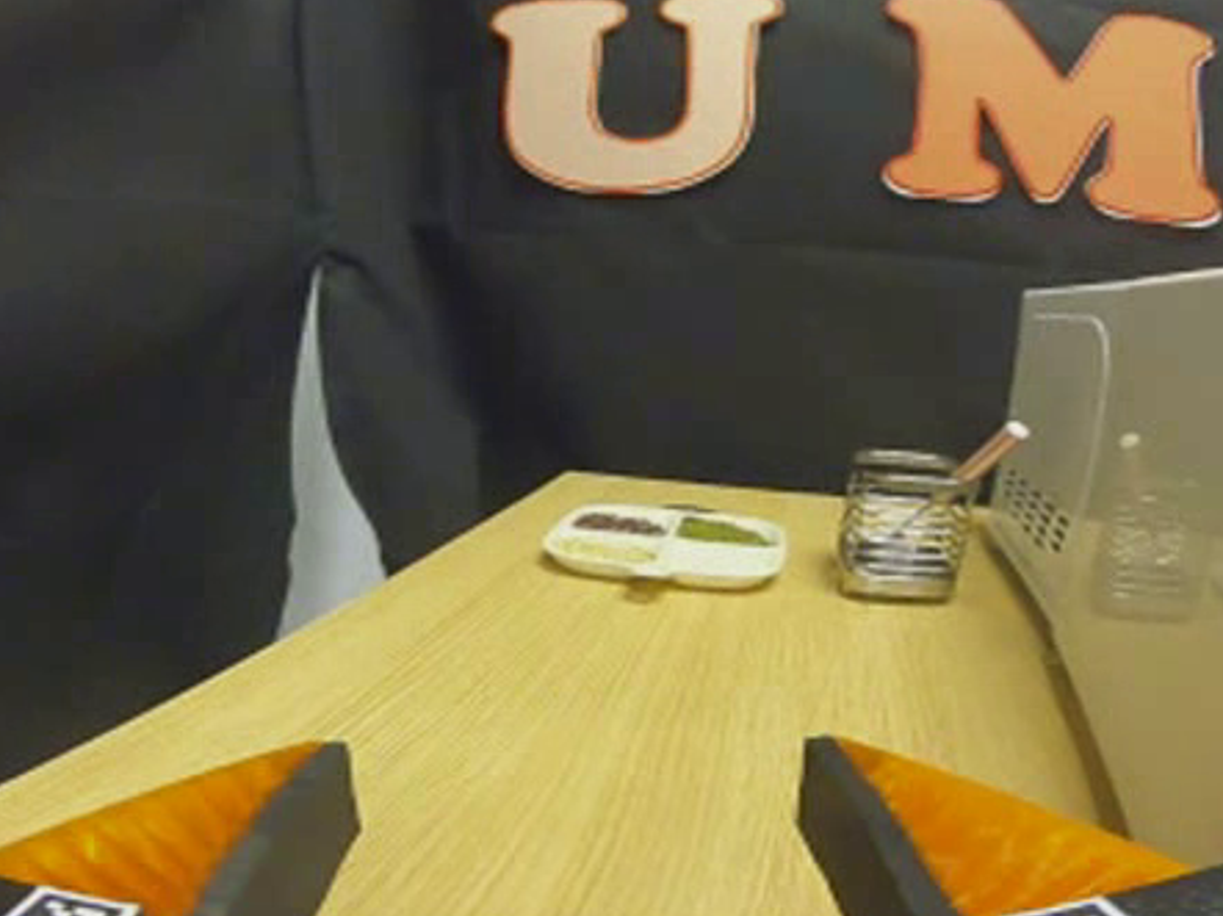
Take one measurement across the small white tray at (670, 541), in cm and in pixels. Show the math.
Actual size ≈ 16.6 cm
Opposite edges: (546, 534), (786, 557)
Size in the image = √((786 − 546)² + (557 − 534)²) = 241 px
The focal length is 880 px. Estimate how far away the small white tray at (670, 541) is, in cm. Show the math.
Depth = focal length × actual size / size in the image = 880 × 16.6 / 241 = 60.6 cm
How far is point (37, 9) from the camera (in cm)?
63.6
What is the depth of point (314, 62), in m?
1.021
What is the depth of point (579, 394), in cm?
101.5
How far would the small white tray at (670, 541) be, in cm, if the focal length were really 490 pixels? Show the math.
Depth = focal length × actual size / size in the image = 490 × 16.6 / 241 = 33.8 cm
